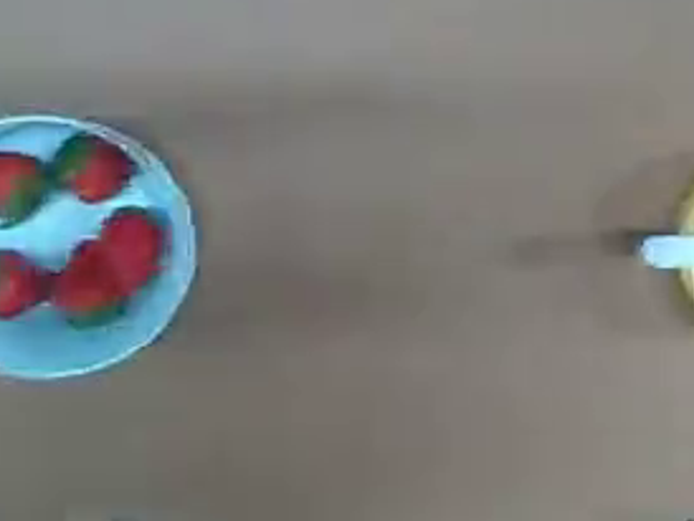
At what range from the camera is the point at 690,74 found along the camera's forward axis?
522 millimetres

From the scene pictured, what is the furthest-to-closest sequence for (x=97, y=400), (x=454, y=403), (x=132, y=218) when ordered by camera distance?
(x=454, y=403) → (x=97, y=400) → (x=132, y=218)

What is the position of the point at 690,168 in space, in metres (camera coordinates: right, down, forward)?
(0.196, -0.053, 0.539)

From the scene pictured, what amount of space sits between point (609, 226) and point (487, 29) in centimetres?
13.4

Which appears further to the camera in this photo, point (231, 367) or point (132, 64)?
point (231, 367)

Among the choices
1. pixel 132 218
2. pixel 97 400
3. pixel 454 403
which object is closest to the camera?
pixel 132 218

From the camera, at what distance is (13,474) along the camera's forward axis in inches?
20.62

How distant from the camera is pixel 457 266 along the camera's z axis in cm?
53.2

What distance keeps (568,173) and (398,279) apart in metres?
0.11

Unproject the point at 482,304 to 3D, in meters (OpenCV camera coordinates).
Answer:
(0.076, 0.025, 0.542)

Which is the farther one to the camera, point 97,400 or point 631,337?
point 631,337

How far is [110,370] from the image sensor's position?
51.5 cm

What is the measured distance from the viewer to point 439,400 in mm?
555

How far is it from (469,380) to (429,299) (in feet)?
0.18

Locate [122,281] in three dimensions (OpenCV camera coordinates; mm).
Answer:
(-100, 9, 460)

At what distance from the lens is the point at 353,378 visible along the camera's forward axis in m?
0.54

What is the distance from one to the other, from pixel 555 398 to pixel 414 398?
3.41 inches

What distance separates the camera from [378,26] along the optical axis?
1.590 feet

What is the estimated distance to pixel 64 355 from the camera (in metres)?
0.47

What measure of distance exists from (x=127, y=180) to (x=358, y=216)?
0.12m

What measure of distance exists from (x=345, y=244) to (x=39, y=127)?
15.7cm

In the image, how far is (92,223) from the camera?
0.48m

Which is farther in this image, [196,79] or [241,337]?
[241,337]
